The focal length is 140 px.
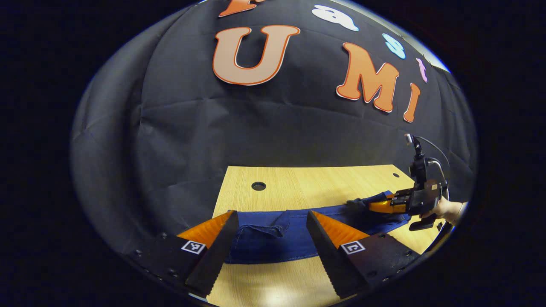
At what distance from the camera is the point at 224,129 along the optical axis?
20.41 inches

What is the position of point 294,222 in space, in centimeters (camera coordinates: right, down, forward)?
(6.6, 22.0, 35.4)

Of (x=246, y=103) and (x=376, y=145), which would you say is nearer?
(x=246, y=103)

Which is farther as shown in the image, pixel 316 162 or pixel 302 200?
pixel 316 162

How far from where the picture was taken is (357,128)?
54.7 centimetres

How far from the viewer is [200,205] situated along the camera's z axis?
0.589m

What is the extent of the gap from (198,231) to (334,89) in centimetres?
58.4

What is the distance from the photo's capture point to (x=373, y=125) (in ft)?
1.760

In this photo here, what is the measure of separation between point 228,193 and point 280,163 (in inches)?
11.56

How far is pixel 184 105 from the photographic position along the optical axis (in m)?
0.418

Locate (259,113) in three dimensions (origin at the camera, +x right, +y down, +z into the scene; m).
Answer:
(-0.048, -0.184, 0.493)

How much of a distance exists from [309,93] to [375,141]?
0.489 metres

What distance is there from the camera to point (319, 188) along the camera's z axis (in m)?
0.536

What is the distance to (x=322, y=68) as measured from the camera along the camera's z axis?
14.70 inches

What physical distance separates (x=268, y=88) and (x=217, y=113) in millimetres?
224

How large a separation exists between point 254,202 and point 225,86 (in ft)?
1.594

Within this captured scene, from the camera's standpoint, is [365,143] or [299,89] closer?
[299,89]

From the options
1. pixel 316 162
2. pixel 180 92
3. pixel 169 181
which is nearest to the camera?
pixel 180 92

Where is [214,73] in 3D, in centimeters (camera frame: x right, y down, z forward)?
(-21.0, -33.9, 37.8)

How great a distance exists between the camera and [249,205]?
0.427 m

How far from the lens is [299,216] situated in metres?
0.378

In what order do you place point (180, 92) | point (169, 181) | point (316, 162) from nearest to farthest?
point (180, 92), point (169, 181), point (316, 162)

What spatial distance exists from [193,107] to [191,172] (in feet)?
1.075
